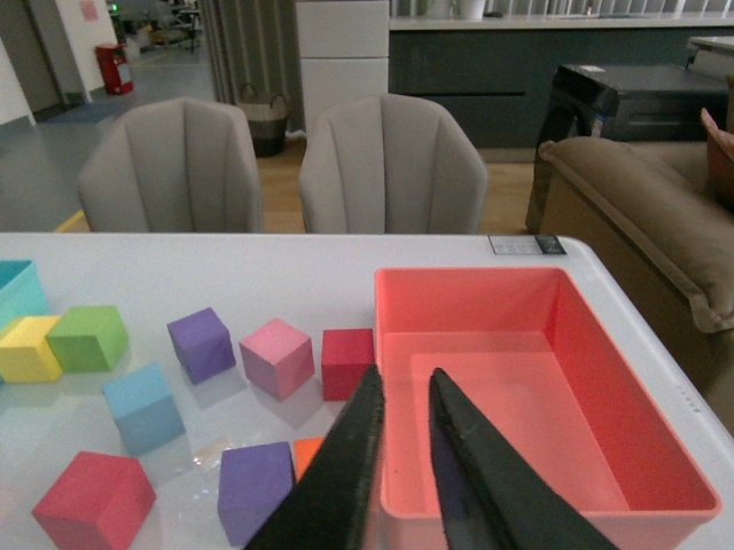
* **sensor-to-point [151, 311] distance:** 27.1 inches
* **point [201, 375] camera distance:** 22.0 inches
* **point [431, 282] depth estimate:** 23.3 inches
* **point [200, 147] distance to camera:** 46.2 inches
